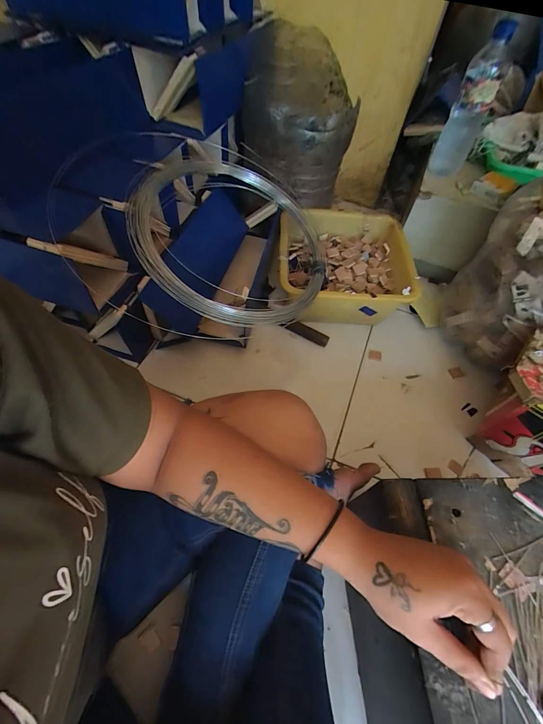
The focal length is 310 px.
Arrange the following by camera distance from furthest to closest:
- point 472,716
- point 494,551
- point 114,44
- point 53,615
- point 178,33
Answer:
point 114,44
point 178,33
point 494,551
point 472,716
point 53,615

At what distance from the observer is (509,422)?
18.51 inches

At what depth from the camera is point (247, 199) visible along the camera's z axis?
695 millimetres

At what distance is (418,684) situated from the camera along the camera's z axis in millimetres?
250

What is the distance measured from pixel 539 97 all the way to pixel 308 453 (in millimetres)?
1156

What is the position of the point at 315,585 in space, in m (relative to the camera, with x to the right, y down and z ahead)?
(0.056, 0.281, 0.396)

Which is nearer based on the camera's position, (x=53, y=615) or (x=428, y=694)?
(x=53, y=615)

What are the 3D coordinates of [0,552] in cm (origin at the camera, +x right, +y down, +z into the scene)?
(-13.3, 9.4, 15.5)

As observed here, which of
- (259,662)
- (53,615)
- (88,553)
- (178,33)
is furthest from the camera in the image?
(178,33)

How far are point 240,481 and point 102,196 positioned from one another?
47.6 centimetres

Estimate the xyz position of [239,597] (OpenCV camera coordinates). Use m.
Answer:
(-0.033, 0.240, 0.321)

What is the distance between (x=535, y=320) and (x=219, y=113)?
70.2cm

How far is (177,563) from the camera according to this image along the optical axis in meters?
0.341

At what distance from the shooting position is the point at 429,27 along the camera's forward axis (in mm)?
720

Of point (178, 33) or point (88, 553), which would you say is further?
point (178, 33)

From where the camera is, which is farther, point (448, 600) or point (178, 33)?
point (178, 33)

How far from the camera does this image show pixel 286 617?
35.8 centimetres

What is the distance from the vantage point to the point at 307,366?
2.094 feet

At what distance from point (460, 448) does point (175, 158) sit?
0.751 metres

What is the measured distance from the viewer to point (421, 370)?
0.645 m

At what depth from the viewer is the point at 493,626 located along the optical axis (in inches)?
8.30

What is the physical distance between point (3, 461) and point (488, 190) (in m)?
0.841

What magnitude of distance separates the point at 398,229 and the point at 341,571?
27.90 inches
